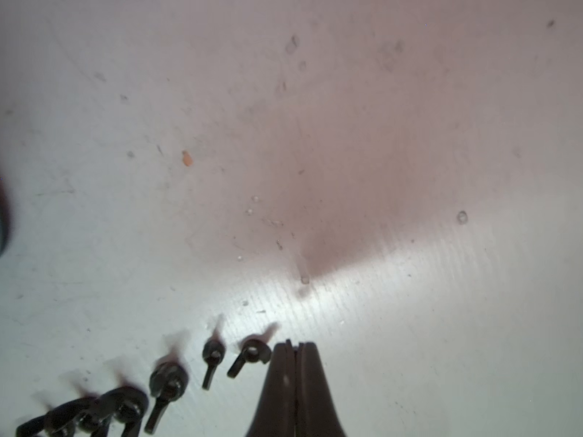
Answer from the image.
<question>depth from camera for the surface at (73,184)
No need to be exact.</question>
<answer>5 in</answer>
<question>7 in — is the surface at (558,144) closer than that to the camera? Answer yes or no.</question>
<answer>yes</answer>
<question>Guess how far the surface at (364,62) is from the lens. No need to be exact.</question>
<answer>4 in</answer>
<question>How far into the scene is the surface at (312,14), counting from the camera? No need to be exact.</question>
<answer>4 in</answer>
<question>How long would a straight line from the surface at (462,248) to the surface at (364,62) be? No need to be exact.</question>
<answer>4 in</answer>
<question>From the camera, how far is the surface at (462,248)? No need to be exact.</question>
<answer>5 in</answer>
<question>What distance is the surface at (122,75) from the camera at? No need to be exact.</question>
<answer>4 in</answer>
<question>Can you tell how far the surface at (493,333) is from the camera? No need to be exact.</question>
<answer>5 in</answer>
